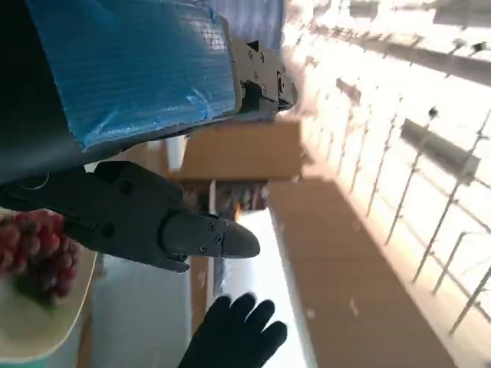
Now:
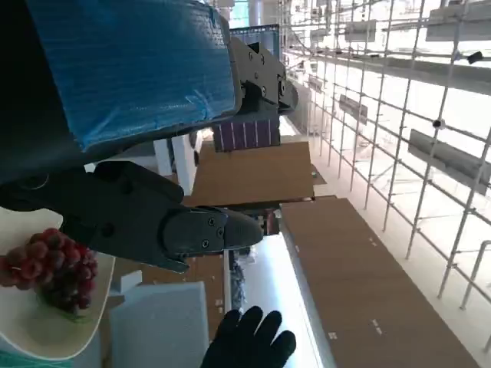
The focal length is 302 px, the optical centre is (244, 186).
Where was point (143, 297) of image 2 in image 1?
[126, 271]
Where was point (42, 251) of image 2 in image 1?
[14, 237]
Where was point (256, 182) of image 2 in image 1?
[245, 158]
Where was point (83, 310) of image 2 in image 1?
[61, 299]
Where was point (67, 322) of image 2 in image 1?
[42, 315]
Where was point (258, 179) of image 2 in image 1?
[248, 155]
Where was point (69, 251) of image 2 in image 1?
[46, 237]
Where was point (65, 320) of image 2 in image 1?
[41, 312]
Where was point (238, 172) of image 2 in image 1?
[228, 147]
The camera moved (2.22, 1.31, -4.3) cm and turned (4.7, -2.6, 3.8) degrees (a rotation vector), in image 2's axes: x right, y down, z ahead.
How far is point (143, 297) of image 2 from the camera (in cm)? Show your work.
Same point in image 1: (126, 271)
Lens distortion: small
Corrected for the turn = (126, 271) rotated by (-4.7, 2.6, -3.8) degrees = (145, 304)
Shift in y = 304 - 297 = 7 px, too small to triangulate
Depth ≈ 117.8 cm
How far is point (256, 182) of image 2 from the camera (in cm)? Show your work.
Same point in image 1: (245, 158)
Lens distortion: small
Corrected for the turn = (245, 158) rotated by (-4.7, 2.6, -3.8) degrees = (258, 182)
Shift in x = 258 - 256 = 2 px, too small to triangulate
Depth ≈ 471.3 cm
